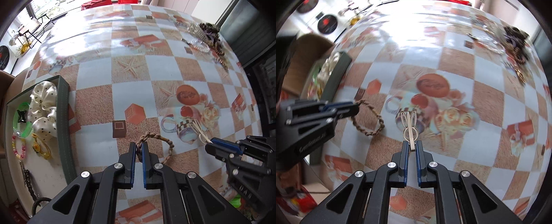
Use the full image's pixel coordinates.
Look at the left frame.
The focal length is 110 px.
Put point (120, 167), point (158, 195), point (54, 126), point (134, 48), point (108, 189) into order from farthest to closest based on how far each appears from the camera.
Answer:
point (134, 48)
point (158, 195)
point (54, 126)
point (120, 167)
point (108, 189)

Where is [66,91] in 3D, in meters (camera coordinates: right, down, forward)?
(-0.122, -0.045, 0.147)

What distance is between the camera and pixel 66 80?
0.159m

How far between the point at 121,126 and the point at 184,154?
111mm

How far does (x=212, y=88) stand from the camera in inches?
7.58

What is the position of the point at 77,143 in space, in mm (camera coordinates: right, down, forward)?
(-95, 40, 141)

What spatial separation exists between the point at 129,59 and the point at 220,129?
233 mm

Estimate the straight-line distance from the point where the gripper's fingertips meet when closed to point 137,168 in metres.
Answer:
0.042

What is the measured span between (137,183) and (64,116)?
0.150 m

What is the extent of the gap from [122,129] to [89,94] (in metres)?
0.080

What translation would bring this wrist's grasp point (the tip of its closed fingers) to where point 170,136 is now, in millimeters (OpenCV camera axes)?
(49, -6, 29)

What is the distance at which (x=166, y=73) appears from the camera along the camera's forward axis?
18.3cm

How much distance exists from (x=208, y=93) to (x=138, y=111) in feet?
0.511

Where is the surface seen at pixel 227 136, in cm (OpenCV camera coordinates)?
(19.9, 4.2, 17.3)

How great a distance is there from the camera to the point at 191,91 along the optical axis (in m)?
0.182

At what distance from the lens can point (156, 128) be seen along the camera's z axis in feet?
0.524

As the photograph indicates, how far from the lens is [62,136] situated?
11.8 centimetres

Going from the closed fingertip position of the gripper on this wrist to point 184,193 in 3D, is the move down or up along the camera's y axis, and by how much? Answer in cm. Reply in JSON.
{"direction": "down", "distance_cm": 2.2}

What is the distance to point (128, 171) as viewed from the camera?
0.244 ft

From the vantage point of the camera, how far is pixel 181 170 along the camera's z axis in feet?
0.491

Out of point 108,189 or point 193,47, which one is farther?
point 193,47

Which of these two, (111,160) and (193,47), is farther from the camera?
(193,47)

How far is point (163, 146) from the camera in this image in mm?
154

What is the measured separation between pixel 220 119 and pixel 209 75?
0.106 m

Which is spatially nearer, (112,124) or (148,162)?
(148,162)

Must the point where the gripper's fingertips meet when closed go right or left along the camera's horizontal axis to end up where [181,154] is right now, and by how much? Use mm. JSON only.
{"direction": "right", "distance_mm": 68}

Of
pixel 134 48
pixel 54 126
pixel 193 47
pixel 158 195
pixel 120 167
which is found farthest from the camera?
pixel 193 47
